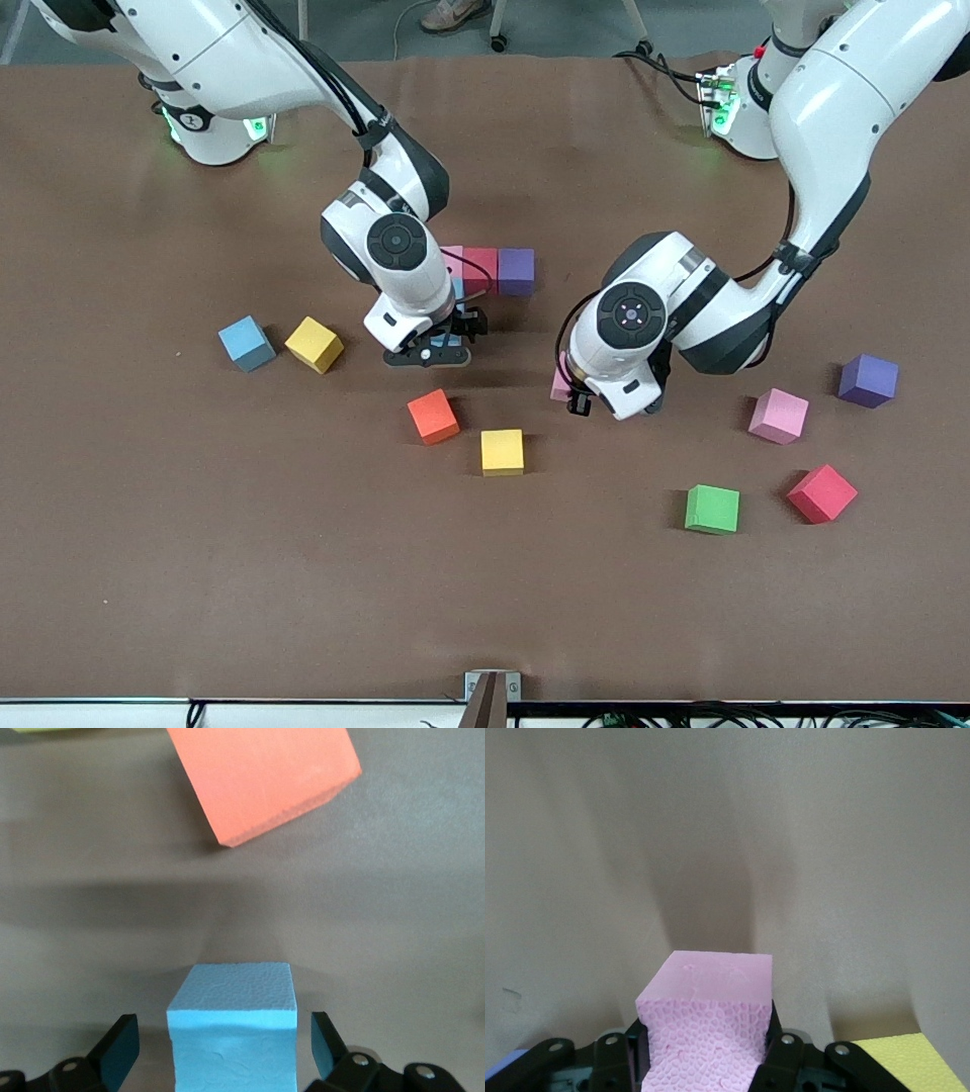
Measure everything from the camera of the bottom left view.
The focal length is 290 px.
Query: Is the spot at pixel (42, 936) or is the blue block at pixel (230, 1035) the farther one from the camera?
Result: The spot at pixel (42, 936)
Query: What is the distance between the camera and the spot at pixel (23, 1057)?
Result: Approximately 21.1 centimeters
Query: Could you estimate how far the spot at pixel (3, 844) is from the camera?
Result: Approximately 18.4 centimeters
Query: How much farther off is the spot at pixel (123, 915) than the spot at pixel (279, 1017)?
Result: Approximately 6.1 centimeters
